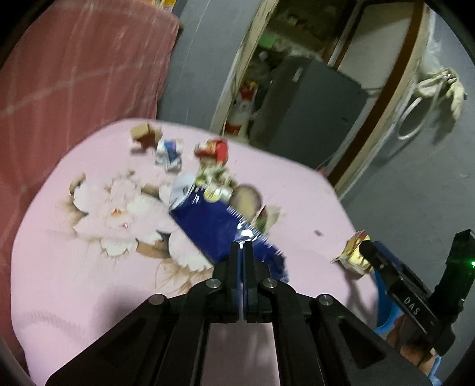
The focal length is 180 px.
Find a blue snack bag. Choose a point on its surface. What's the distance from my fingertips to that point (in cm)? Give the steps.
Where the fingertips would meet: at (238, 247), depth ≈ 13.1 cm
Blue snack bag: at (211, 224), depth ≈ 14.8 cm
Forward = object depth - fingertip depth = 14.8 - 13.1 = 1.7 cm
Right of the fingertips ≈ -2.2 cm
Down from the fingertips ≈ -1.4 cm
Total distance = √(forward² + right² + down²) = √(1.7² + (-2.2)² + (-1.4)²) = 3.1 cm
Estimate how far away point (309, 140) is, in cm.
106.7
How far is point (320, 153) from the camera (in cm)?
112.9
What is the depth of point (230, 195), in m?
0.18
